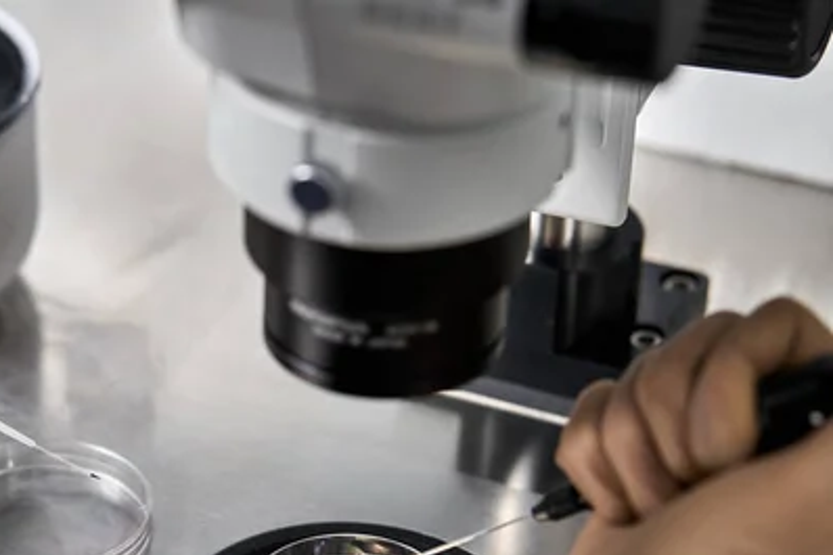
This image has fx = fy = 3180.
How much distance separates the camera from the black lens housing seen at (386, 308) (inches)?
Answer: 27.8 inches
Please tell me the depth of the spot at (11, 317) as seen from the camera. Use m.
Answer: 0.982 metres
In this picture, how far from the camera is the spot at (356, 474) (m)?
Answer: 0.907 metres
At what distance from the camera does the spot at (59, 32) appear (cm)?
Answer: 112.2 centimetres
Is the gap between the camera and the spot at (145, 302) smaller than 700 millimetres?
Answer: nope
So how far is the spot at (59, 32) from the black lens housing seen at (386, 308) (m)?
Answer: 0.440 metres
